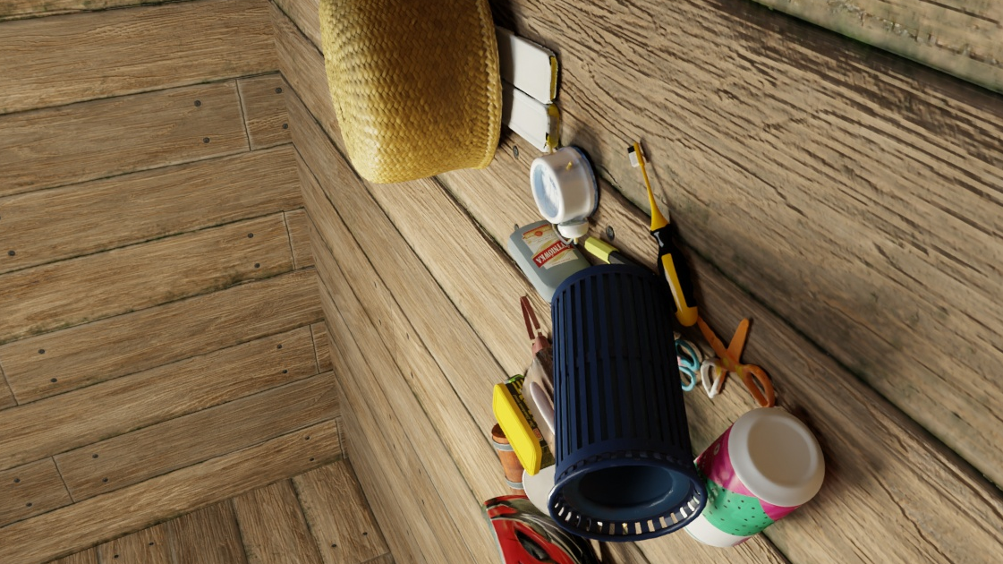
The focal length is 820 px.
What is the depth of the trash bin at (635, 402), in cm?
80.1
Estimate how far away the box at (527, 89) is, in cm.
105.8
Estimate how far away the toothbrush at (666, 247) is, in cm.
83.3
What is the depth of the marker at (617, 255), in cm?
93.5
